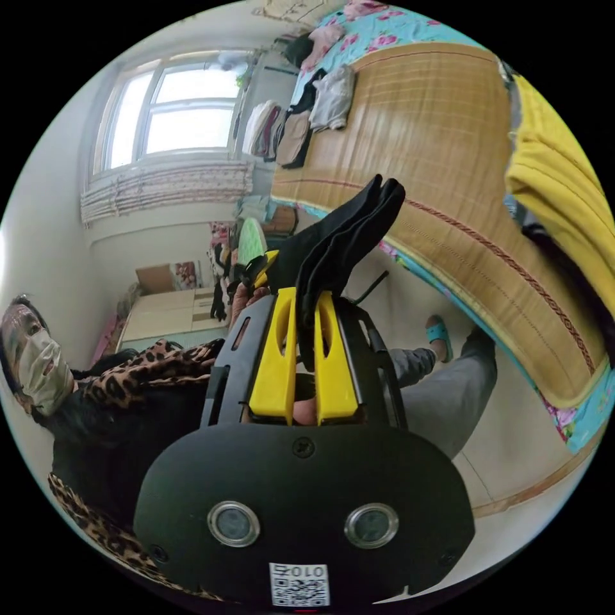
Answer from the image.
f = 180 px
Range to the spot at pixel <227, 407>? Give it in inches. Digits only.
2.3
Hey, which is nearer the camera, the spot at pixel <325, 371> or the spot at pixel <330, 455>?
spot at pixel <330, 455>
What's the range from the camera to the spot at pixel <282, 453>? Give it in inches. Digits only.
1.7
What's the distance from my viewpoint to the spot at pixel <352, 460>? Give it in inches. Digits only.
1.6
